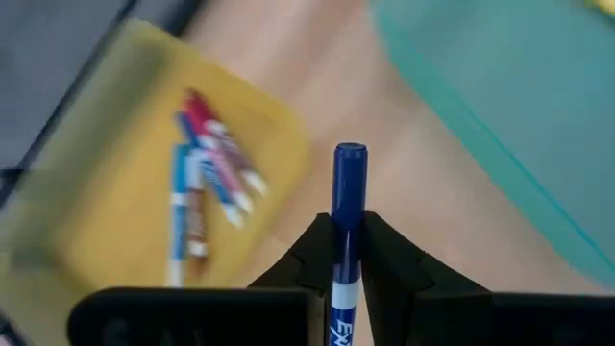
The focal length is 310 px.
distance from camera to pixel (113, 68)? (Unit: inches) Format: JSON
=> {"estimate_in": 10.2}
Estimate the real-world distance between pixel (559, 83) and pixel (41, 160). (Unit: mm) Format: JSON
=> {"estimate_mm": 418}
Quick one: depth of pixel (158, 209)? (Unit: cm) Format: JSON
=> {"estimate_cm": 29.1}
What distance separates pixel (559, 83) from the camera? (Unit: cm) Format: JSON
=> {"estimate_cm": 23.4}
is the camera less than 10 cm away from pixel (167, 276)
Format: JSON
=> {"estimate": false}
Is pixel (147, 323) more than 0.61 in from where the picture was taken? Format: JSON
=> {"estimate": true}
